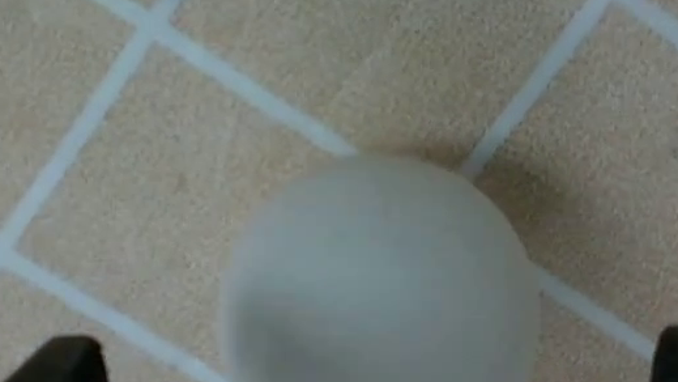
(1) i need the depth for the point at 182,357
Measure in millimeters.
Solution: I'd estimate 174 mm.
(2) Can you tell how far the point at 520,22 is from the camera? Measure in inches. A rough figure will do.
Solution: Around 6 in.
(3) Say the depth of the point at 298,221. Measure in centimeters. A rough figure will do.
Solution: Depth: 17 cm.
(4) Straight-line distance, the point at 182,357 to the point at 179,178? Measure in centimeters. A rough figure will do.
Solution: They're about 3 cm apart.
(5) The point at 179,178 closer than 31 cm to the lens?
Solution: Yep
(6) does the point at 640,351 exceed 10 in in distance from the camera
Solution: Nope
